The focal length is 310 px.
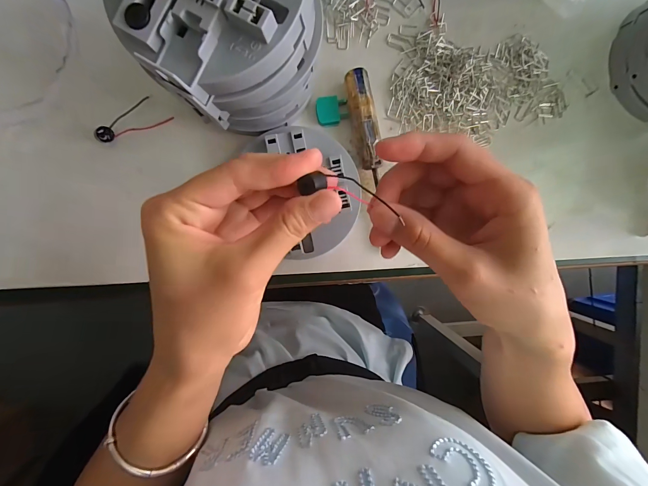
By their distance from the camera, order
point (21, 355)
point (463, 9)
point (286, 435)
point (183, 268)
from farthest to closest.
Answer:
point (21, 355) → point (463, 9) → point (286, 435) → point (183, 268)

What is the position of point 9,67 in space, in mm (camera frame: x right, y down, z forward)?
(-227, -127, 221)

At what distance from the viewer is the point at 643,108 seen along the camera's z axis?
26.7 centimetres

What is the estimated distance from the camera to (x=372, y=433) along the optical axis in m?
0.187

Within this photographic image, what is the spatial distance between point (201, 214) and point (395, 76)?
20.6 cm

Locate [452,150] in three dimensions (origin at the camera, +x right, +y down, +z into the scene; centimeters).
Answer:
(6.3, -4.5, 14.9)

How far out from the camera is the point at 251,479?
165mm

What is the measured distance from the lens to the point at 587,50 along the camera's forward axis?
0.266m

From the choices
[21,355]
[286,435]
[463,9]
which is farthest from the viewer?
[21,355]

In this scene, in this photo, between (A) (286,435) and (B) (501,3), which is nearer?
(A) (286,435)

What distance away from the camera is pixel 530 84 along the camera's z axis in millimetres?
263

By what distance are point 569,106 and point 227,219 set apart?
305 mm

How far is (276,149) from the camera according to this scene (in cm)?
23.2

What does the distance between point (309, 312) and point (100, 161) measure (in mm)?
287

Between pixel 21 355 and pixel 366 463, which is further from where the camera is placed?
pixel 21 355

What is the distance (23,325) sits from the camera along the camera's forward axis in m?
1.001

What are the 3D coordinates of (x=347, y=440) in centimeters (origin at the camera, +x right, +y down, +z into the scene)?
(1.4, 11.9, 18.5)

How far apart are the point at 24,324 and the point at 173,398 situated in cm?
126.0

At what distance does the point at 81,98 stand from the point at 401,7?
10.35 inches

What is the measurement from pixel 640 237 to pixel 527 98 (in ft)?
0.554

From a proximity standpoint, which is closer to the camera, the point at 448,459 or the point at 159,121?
the point at 448,459

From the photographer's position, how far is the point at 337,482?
16.3 centimetres

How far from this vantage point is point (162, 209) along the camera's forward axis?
5.35 inches
